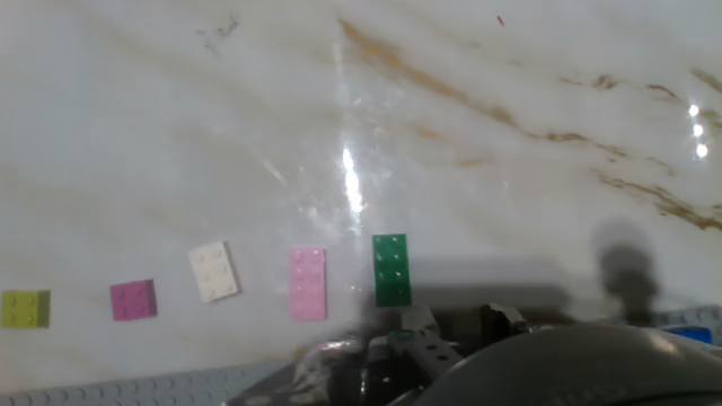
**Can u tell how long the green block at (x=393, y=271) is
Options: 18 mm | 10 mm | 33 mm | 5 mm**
33 mm

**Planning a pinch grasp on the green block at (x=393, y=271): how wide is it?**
16 mm

